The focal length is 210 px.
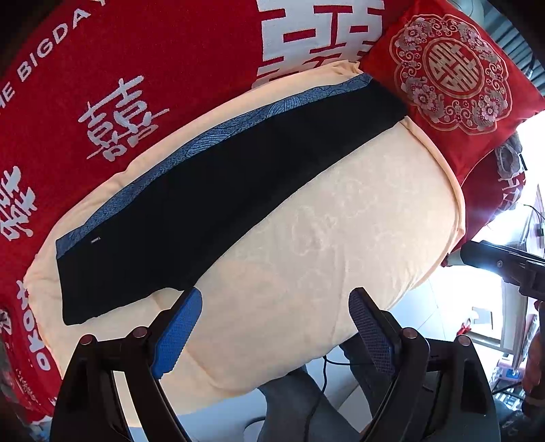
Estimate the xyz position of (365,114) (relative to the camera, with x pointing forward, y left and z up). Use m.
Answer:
(0.350, -0.184, 0.236)

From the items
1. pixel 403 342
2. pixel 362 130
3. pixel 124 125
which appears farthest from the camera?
pixel 362 130

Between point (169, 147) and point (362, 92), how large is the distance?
0.42 m

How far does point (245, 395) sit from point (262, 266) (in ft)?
2.52

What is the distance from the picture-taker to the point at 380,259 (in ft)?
1.06

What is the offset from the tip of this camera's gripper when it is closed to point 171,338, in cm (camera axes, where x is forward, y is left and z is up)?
(-5.2, 4.6, -1.4)

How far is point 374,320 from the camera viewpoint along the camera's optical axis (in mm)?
85

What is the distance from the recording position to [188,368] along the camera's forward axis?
29.2 centimetres

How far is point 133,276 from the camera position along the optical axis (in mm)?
290

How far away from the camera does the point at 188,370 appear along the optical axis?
292mm

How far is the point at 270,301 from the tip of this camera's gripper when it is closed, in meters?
0.18

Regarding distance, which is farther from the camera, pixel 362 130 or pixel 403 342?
pixel 362 130

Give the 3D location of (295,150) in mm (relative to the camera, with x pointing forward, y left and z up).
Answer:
(327, -34, 133)

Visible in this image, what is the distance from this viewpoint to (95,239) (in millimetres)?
291

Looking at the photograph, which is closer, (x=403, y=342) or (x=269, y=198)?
(x=403, y=342)

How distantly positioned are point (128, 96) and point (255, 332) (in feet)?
1.41

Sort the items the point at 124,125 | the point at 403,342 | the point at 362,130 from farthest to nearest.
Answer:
the point at 362,130
the point at 124,125
the point at 403,342

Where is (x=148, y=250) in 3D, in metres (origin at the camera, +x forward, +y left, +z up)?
(0.297, 0.203, -0.030)

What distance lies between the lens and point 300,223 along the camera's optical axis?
317 millimetres

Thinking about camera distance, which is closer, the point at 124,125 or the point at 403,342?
the point at 403,342

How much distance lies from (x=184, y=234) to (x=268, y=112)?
0.25 metres

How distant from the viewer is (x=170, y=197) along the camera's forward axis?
0.31m

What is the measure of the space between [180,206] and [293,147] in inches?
8.12

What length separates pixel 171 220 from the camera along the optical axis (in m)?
0.30

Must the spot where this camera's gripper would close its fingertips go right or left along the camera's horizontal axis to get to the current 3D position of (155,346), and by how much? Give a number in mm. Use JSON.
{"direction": "left", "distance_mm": 48}

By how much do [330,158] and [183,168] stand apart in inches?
9.67

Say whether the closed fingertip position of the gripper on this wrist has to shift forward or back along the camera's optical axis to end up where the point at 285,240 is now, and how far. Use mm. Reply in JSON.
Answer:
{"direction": "forward", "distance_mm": 182}
